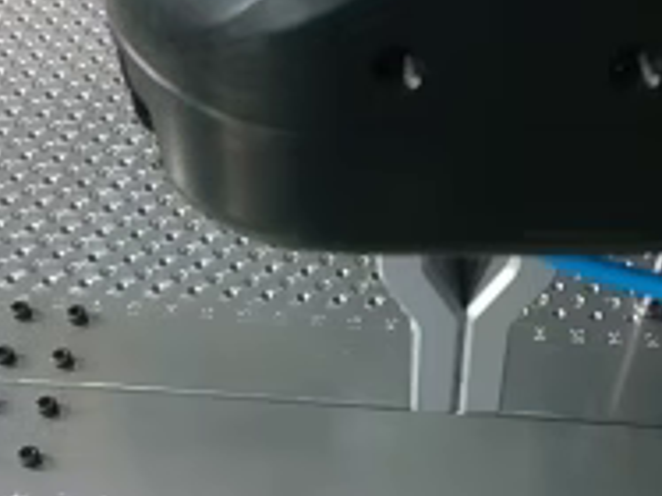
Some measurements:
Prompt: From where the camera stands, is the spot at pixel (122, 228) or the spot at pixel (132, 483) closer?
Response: spot at pixel (132, 483)

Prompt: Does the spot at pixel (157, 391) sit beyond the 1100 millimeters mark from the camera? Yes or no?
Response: No.

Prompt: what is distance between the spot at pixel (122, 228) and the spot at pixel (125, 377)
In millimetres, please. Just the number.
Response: 110

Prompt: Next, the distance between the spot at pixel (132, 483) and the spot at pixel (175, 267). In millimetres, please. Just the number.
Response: 142

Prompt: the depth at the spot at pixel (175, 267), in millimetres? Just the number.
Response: 606

